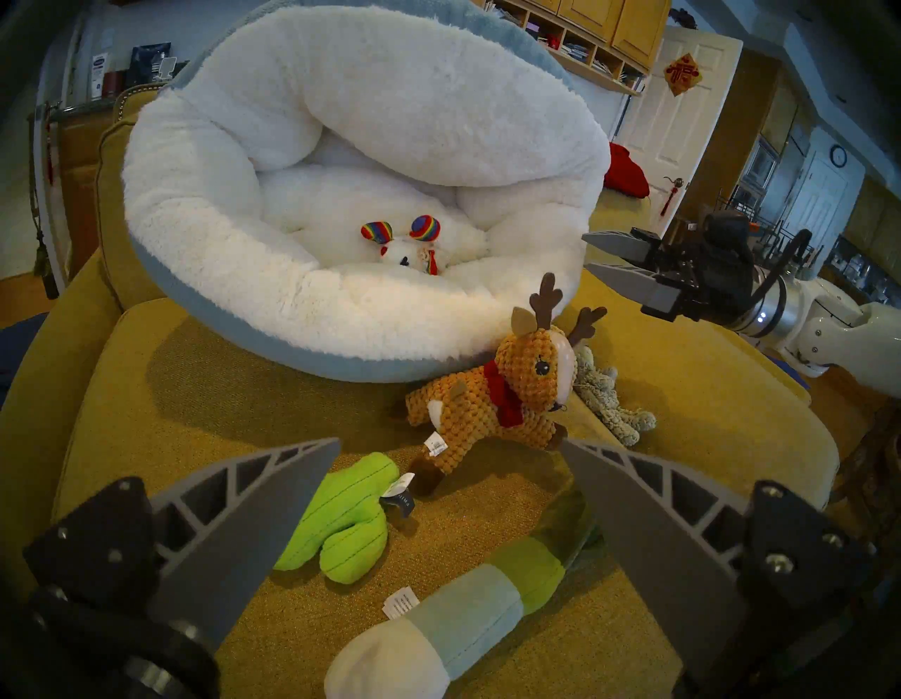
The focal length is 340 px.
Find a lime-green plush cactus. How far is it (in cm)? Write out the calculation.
Location: (342, 523)
Opposite edges: (322, 570), (386, 456)
Apparent size = √((386 - 322)² + (570 - 456)²) = 131 px
Actual size ≈ 8.7 cm
Depth = focal length × actual size / apparent size = 340 × 8.7 / 131 = 22.6 cm
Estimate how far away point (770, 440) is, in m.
0.44
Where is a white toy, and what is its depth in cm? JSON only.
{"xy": [414, 253], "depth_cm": 36.4}
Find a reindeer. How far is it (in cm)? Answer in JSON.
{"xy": [505, 399], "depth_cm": 27.9}
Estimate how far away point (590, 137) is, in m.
0.36
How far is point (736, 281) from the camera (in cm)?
29.2
